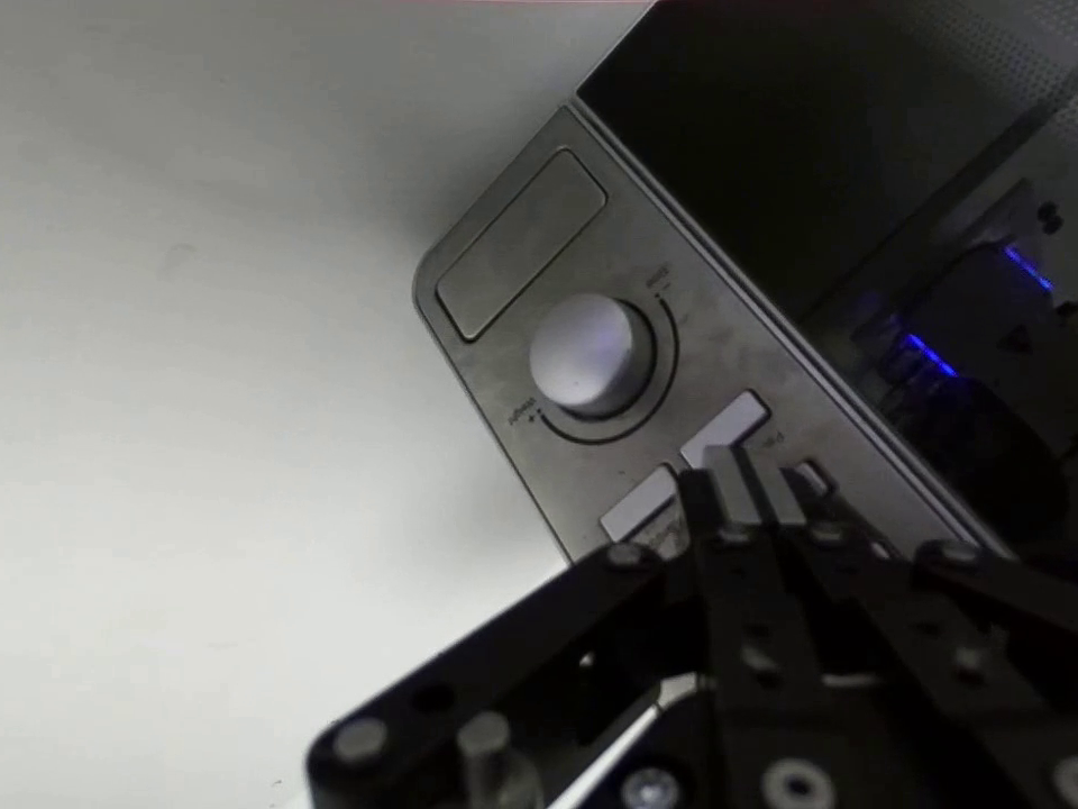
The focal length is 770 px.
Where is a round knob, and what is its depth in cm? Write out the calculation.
Pixel: (587, 353)
Edge pixels: (564, 412), (619, 300)
Size in pixels = √((619 - 564)² + (412 - 300)²) = 125 px
Actual size ≈ 3.1 cm
Depth = focal length × actual size / size in pixels = 770 × 3.1 / 125 = 19.1 cm
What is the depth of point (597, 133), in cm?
21.9
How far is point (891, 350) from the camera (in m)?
0.169
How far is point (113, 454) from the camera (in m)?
0.254
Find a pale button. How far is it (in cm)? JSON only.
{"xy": [720, 429], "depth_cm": 18.1}
